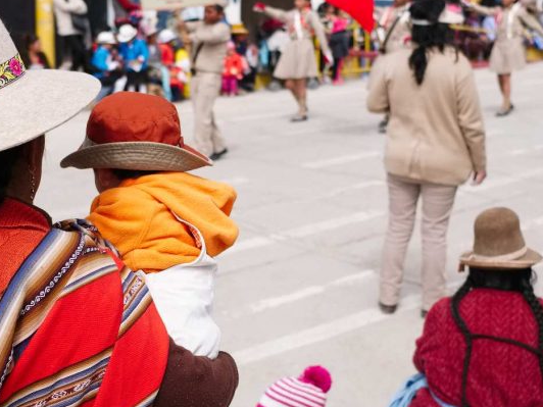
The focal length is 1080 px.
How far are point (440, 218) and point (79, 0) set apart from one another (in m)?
11.9

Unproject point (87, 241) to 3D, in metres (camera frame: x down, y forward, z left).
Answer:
(0.07, 2.01, 0.34)

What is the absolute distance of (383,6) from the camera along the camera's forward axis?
77.7 feet

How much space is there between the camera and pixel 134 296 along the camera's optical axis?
2017 mm

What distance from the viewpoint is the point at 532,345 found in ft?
12.7

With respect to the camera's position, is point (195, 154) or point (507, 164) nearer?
point (195, 154)

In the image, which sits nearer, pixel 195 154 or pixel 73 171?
pixel 195 154

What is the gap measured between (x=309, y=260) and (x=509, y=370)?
4158 millimetres

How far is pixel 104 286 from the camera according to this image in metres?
1.96

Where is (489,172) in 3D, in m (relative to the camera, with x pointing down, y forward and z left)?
(-0.32, 11.13, -2.27)

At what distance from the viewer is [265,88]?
18622 millimetres

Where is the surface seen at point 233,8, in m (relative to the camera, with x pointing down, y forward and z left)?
(-3.73, 20.67, 0.73)

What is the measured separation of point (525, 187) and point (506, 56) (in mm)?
5327

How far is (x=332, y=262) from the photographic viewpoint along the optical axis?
26.1 ft

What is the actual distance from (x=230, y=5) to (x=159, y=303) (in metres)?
18.9

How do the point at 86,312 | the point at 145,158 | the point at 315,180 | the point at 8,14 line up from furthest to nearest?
the point at 8,14 > the point at 315,180 > the point at 145,158 > the point at 86,312

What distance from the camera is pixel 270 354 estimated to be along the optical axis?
6.09 meters

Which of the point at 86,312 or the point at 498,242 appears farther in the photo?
the point at 498,242

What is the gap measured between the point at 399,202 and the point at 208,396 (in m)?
4.73

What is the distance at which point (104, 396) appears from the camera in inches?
77.0

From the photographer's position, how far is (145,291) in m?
2.05

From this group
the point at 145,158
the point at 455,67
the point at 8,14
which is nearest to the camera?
the point at 145,158

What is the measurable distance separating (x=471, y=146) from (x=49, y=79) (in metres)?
4.64
